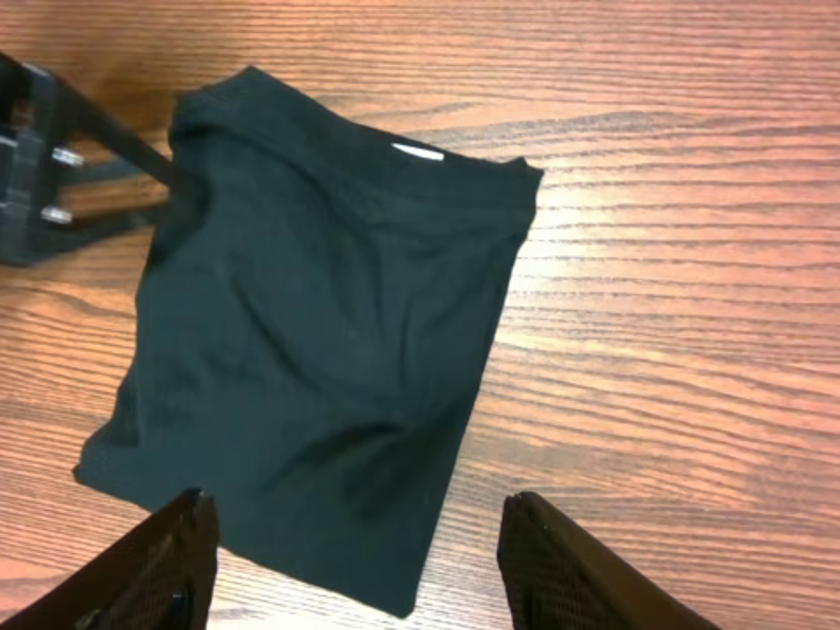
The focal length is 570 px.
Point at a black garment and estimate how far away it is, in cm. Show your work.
Pixel: (321, 298)
Edge pixels: (235, 552), (365, 129)
Size in pixels = √((365 − 235)² + (552 − 129)²) = 443 px
Real size ≈ 23.9 cm
Distance = focal length × real size ÷ size in pixels = 570 × 23.9 ÷ 443 = 30.8 cm
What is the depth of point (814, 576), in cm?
26.3
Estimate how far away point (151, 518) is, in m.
0.079
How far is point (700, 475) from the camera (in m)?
0.273
